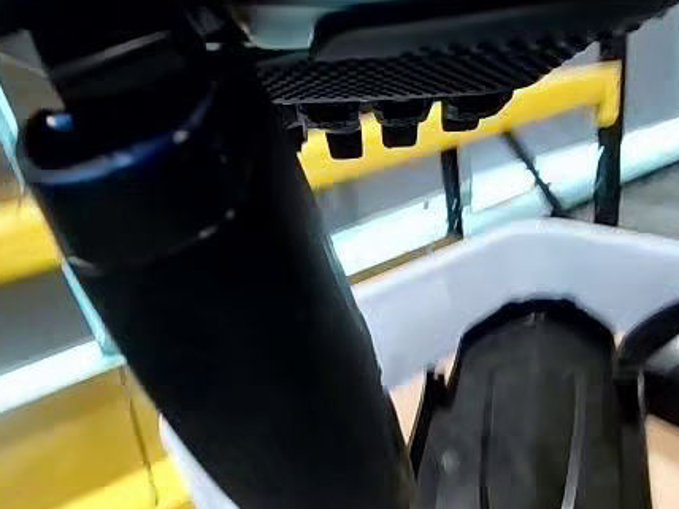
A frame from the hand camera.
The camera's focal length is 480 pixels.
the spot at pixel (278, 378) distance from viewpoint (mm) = 62
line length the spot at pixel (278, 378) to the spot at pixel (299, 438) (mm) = 11
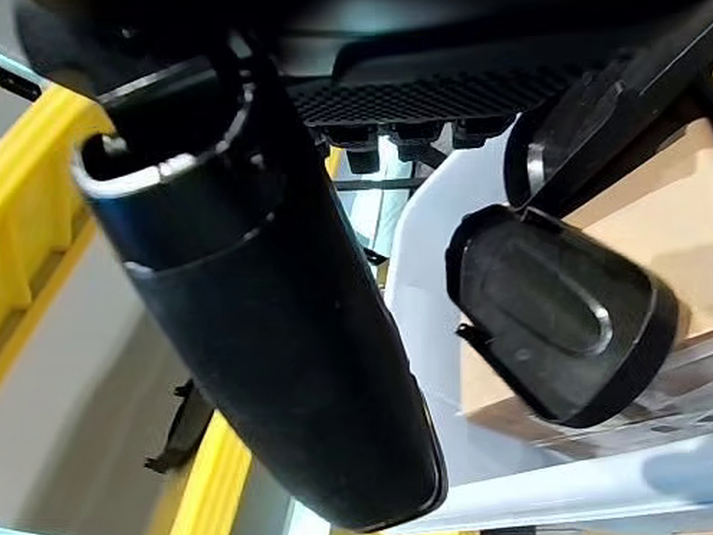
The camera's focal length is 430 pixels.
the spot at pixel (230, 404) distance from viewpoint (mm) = 64
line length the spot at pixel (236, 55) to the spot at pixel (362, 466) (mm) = 64
